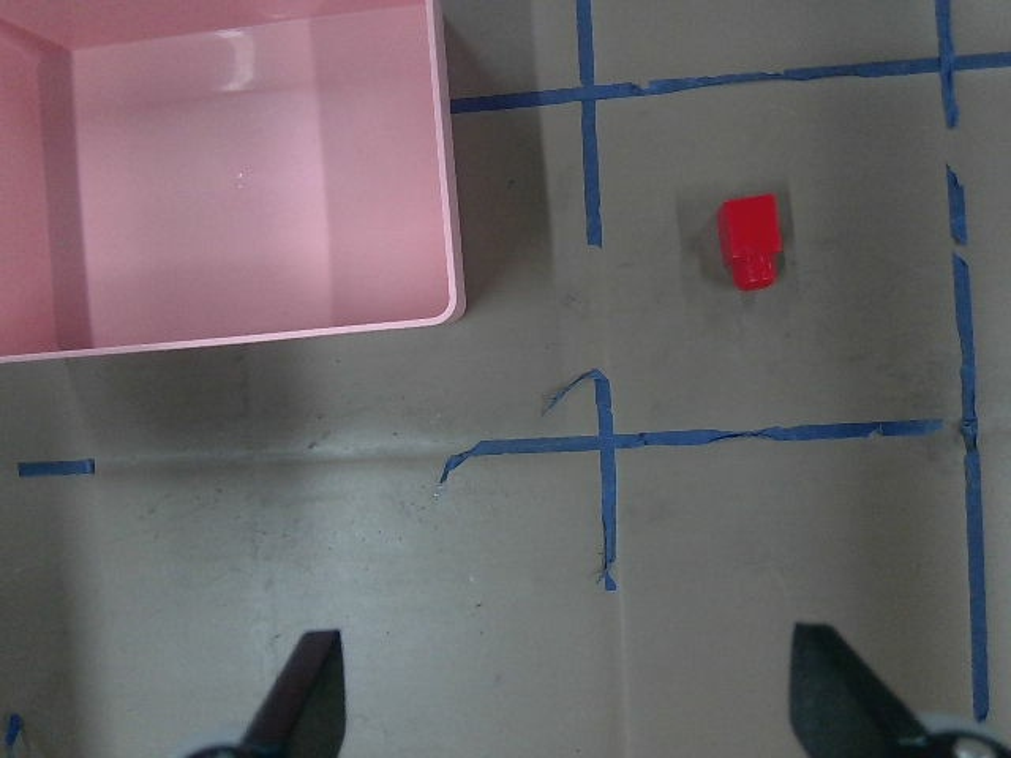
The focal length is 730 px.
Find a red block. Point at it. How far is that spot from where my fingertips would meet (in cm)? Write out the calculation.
Where the fingertips would meet: pixel (562, 643), depth ≈ 16.0 cm
Red block: pixel (747, 239), depth ≈ 46.0 cm
Forward = object depth − fingertip depth = 46.0 − 16.0 = 30.0 cm
Right of the fingertips ≈ 13.8 cm
Down from the fingertips ≈ -14.5 cm
Total distance = √(forward² + right² + down²) = √(30.0² + 13.8² + (-14.5)²) = 36.1 cm
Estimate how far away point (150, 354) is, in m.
0.531
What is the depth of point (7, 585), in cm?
54.5
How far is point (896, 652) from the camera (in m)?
0.486
